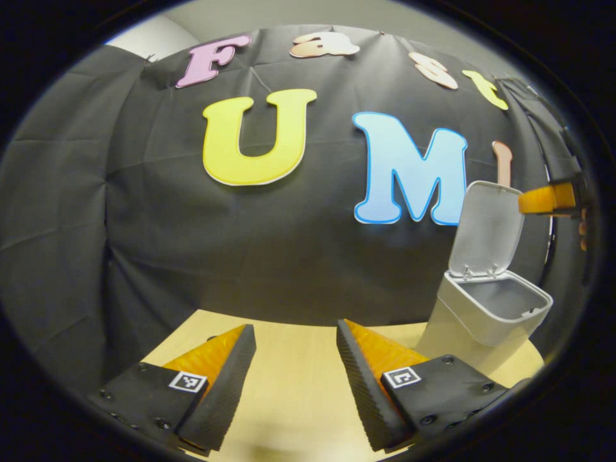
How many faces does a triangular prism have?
Five faces
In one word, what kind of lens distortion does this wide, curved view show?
Fisheye
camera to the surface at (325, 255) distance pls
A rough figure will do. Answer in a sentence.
The surface at (325, 255) lies at roughly 542 mm from the camera.
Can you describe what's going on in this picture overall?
A gripper with two dark, orange-backed fingers is pointed at a light wooden tabletop with a pale bin on the right, its lid standing open. Behind it hangs a dark, creased fabric backdrop decorated with large colorful letters.
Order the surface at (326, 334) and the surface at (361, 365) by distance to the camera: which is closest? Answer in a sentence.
Of the surface at (326, 334) and the surface at (361, 365), the shallower in depth is the surface at (361, 365).
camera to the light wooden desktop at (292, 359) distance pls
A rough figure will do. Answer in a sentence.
The distance between the lens and the light wooden desktop at (292, 359) is 444 mm.
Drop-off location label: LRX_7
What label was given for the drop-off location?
The label is LRX_7.
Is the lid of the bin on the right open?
Yes, the lid is standing open.
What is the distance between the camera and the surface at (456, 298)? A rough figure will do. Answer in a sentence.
Looking through the camera, the surface at (456, 298) is about 269 mm away.
